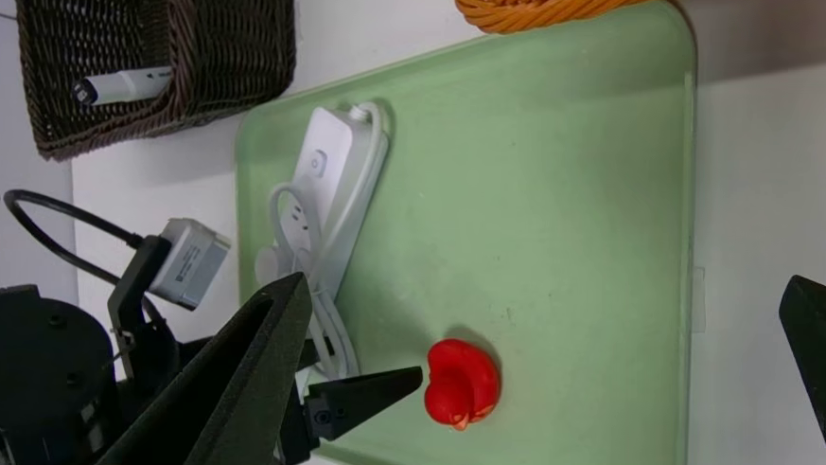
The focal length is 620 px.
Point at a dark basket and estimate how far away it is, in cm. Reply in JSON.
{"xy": [201, 64], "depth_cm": 38.6}
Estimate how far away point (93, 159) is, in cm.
72.8
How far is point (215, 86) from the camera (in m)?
0.409
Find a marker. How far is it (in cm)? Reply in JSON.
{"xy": [121, 83], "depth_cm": 36.1}
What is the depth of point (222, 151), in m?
0.542
